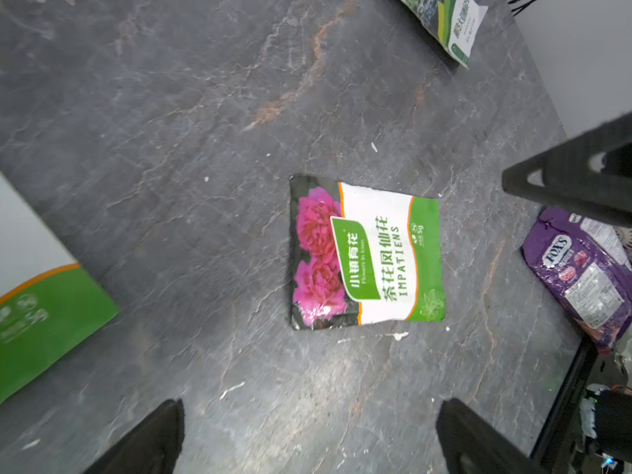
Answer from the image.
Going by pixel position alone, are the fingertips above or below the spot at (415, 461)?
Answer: above
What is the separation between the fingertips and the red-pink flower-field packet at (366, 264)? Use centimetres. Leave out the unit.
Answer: 13.4
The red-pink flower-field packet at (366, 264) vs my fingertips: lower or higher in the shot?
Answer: higher
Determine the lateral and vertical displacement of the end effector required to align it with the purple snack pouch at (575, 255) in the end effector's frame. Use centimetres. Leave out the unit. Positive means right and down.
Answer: (30.3, 5.8)
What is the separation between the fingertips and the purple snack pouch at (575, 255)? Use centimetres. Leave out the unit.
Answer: 37.7
